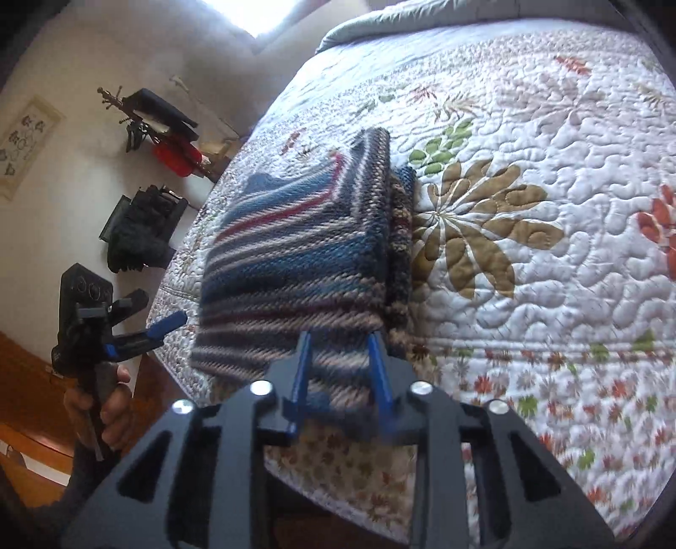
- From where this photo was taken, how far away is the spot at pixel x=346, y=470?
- 16.7 cm
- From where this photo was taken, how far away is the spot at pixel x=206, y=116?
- 185.0 cm
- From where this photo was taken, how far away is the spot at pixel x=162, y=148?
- 146.1 cm
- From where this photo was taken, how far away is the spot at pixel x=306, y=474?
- 18.4 cm
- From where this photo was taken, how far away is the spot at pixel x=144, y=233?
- 130.2 cm
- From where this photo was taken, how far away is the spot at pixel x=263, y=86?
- 163.7 cm
